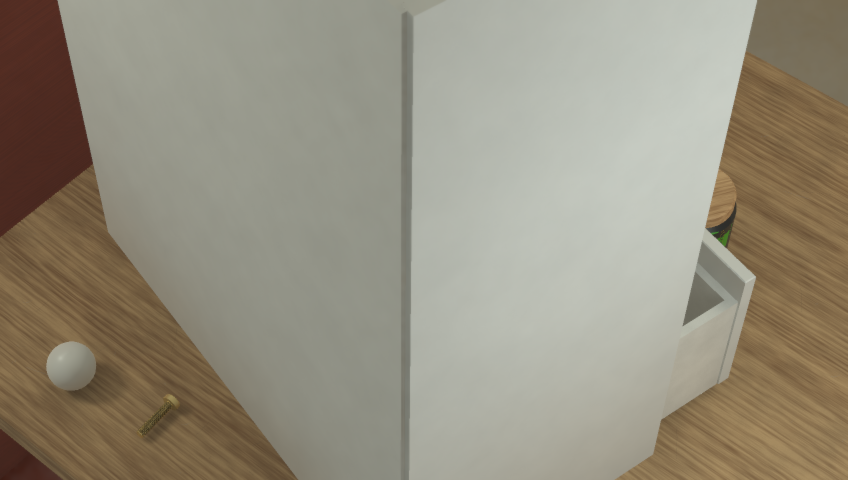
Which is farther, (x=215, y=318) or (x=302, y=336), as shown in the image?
(x=215, y=318)

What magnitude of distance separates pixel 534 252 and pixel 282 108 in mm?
185

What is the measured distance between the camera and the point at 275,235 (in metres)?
1.168

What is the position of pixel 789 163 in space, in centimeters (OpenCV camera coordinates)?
(36.1, -7.6, 165.8)

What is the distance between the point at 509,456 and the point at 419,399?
0.177 m

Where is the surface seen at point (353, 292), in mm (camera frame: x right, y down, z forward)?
(-46, 34, 1087)

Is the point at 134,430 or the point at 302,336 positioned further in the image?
the point at 134,430

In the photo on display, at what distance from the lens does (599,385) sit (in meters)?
1.279

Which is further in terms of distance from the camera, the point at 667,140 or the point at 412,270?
the point at 667,140

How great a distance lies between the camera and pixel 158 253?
1470mm

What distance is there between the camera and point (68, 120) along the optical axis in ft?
6.204

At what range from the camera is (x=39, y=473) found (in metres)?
2.182

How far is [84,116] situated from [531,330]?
0.516 metres

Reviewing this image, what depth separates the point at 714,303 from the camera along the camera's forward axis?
140.4cm

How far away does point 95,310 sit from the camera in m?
1.538

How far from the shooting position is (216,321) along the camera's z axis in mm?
1412

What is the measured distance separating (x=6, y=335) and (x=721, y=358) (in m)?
0.638
